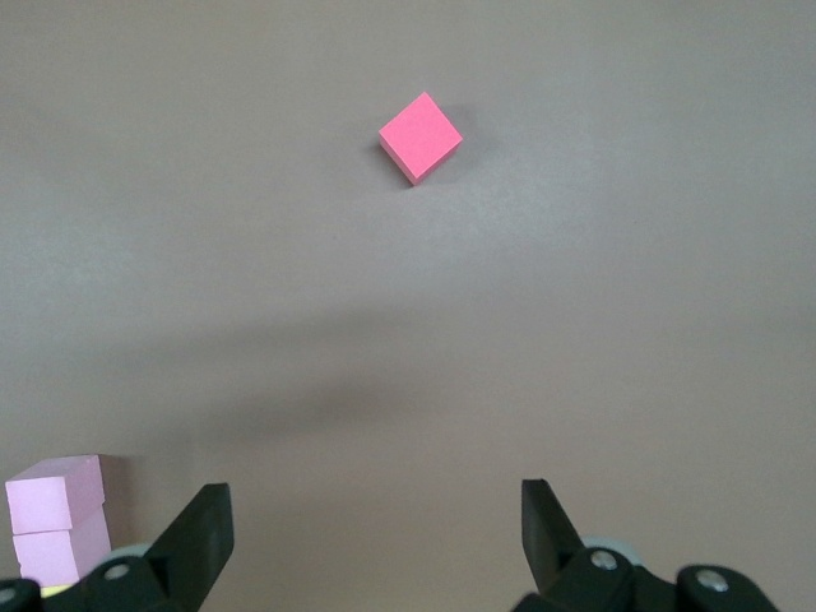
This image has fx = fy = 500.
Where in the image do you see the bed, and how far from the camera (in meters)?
I don't see the bed anywhere in the frame.
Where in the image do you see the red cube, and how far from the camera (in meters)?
[420, 137], 0.47 m
